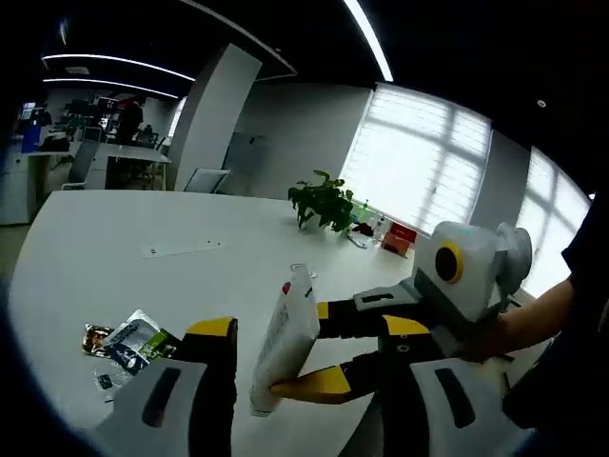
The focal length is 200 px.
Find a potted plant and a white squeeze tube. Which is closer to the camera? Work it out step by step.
Potted plant: at (326, 202), depth: about 100.7 cm
White squeeze tube: at (292, 330), depth: about 9.9 cm
Compare the depths: 9.9 < 100.7
Closer to the camera: white squeeze tube
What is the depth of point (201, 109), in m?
2.073
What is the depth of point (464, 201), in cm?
188.2
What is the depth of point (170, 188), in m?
2.372
